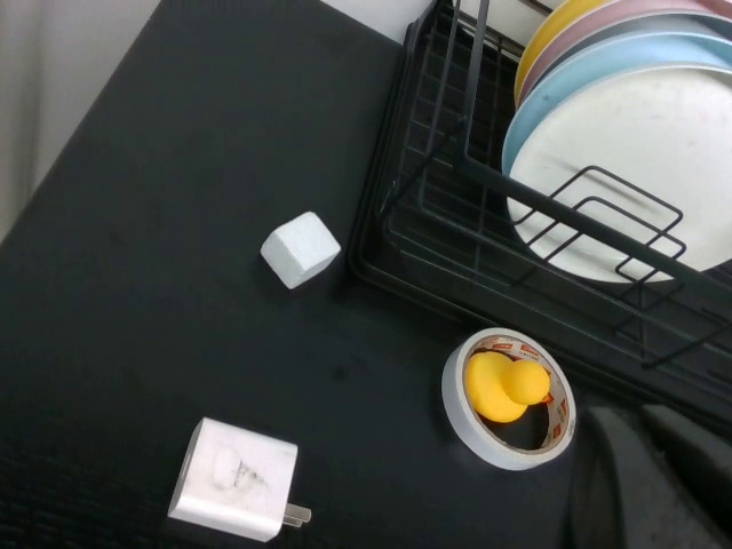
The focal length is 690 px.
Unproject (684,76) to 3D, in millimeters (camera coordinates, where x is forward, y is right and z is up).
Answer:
(443, 205, 133)

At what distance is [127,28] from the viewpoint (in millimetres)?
758

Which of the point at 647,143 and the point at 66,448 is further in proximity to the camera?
the point at 647,143

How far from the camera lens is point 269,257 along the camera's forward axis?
46.0cm

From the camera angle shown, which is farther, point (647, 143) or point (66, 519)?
point (647, 143)

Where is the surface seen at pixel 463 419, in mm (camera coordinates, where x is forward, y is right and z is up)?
(446, 65, -87)

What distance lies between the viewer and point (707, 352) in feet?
1.911

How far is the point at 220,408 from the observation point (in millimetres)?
397

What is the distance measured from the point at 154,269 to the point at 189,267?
0.021 meters

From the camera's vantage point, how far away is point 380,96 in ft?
1.999

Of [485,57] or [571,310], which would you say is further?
[485,57]

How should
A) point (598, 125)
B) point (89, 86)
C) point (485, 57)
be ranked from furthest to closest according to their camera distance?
point (89, 86), point (485, 57), point (598, 125)

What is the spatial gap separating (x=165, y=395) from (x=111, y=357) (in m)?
0.036

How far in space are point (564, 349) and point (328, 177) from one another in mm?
220

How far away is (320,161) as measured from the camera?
53.6cm

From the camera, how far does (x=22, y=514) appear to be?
32.8cm

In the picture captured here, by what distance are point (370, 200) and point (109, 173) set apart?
0.602 feet

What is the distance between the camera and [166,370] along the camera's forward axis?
1.299ft

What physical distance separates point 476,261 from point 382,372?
0.365 feet

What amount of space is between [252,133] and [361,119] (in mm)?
105

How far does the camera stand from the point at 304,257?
0.445 m

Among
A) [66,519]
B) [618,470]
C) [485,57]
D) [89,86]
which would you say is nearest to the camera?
[618,470]

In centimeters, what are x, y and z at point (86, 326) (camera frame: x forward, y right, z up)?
(39.0, -15.5, -2.4)
